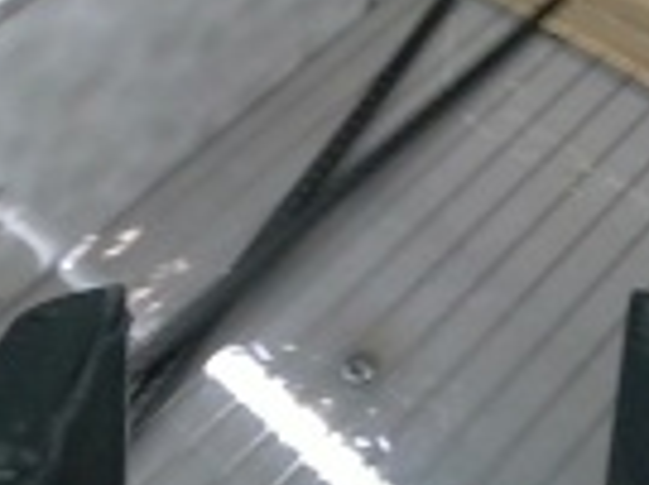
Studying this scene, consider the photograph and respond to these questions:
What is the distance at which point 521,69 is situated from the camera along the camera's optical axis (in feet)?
0.934

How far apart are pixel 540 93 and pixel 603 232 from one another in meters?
0.046

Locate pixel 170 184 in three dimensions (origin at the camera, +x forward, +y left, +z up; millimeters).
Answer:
(265, 39, 15)

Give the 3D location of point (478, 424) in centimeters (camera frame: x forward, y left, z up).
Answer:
(22.6, -3.3, -3.9)

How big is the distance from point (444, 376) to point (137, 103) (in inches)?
3.75

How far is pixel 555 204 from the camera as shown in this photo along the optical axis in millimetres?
259

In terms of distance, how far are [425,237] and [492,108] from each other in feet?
0.150

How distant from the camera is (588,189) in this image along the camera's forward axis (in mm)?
262

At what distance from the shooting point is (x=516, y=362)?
0.234 m

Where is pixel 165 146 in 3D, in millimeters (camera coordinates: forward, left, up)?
(262, 40, 24)

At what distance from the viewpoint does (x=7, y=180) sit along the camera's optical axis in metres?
0.225

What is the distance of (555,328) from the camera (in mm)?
239

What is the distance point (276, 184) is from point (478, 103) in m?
0.058

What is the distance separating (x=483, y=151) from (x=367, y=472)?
0.092 m

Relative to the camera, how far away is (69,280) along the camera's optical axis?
0.250 metres

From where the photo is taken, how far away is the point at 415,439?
22.4cm

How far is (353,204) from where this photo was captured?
0.855 ft

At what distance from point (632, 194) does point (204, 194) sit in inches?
4.14
